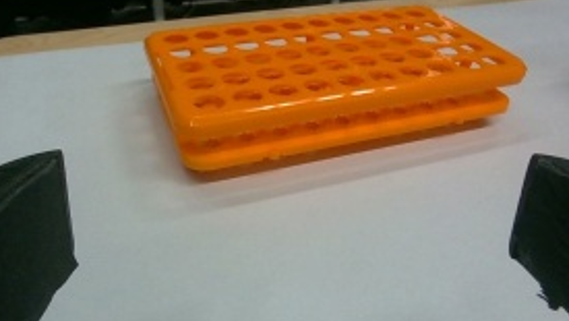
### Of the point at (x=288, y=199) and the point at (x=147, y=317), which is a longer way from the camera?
the point at (x=288, y=199)

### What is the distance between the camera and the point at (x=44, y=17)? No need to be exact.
69 inches

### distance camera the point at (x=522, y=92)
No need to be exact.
15 inches

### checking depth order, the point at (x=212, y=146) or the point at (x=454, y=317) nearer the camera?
the point at (x=454, y=317)

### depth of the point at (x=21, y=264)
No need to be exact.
3 inches

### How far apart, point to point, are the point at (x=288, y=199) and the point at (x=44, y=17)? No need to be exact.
75 inches

